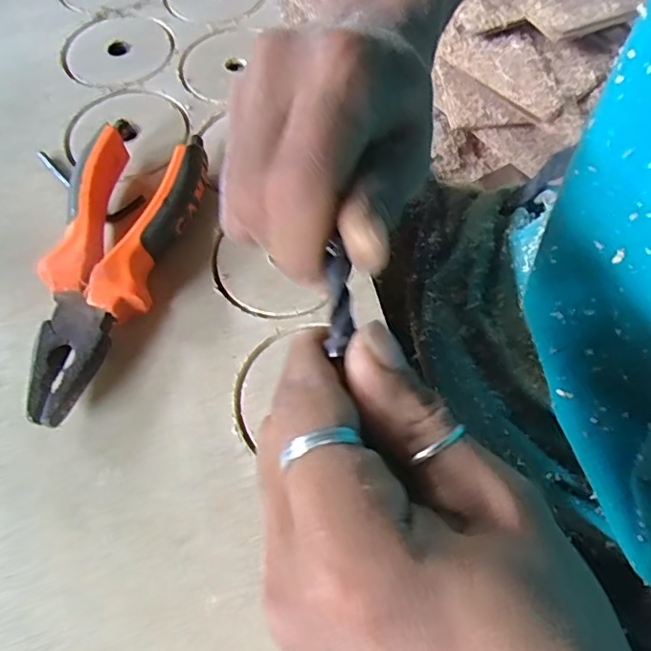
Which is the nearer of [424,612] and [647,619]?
[424,612]

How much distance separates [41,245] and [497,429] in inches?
9.42

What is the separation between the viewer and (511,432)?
25.8 centimetres

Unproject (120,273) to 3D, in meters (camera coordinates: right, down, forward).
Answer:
(-0.086, -0.022, 0.222)

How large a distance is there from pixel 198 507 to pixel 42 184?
0.622 feet

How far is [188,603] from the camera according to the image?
18.7cm

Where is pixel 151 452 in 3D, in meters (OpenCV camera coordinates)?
(-0.069, 0.050, 0.211)

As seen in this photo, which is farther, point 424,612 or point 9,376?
point 9,376

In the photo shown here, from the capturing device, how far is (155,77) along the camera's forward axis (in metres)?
0.310

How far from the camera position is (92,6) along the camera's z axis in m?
0.340

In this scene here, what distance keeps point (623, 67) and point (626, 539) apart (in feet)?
0.630

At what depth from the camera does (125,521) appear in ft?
0.654

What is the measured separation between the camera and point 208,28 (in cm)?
32.9

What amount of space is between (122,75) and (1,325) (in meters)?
0.165

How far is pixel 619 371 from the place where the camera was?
0.744ft

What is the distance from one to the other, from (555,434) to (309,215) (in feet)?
0.648

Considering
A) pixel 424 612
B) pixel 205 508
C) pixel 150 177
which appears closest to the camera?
pixel 424 612

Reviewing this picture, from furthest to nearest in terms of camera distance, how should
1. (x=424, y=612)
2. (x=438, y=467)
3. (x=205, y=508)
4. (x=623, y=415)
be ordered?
(x=623, y=415) > (x=205, y=508) > (x=438, y=467) > (x=424, y=612)

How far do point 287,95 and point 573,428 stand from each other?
0.184 meters

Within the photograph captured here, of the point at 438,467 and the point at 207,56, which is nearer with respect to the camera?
the point at 438,467

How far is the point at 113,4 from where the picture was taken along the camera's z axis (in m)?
0.341

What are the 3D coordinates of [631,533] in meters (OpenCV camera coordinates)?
(0.128, 0.087, 0.222)

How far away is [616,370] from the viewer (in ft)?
0.747
